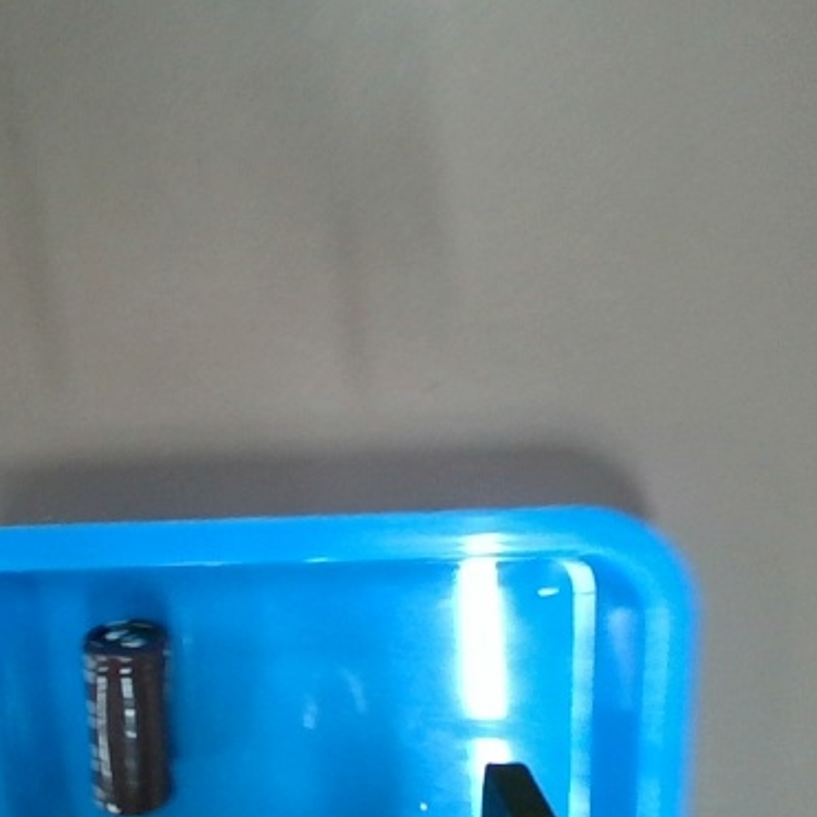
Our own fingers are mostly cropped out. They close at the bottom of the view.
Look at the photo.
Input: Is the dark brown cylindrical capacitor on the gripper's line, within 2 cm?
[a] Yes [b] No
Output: [b] No
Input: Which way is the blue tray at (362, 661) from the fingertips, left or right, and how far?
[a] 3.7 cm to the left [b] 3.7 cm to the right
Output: [b] 3.7 cm to the right
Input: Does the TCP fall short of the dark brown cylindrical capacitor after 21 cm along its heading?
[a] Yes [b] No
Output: [b] No
